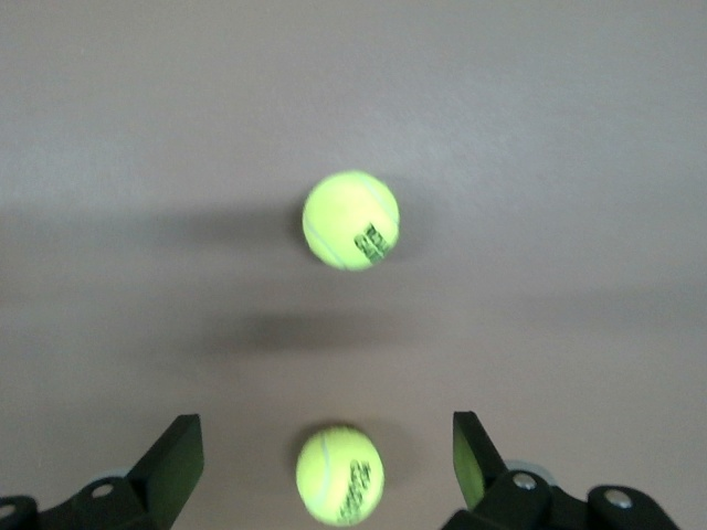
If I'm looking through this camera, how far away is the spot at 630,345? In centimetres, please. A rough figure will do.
35 cm
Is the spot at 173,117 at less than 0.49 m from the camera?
Yes
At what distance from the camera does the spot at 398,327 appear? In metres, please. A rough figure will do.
0.35 m
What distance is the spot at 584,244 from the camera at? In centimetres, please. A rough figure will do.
34 cm
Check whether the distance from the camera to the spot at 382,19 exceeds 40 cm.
No
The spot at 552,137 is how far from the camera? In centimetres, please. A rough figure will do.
32 cm
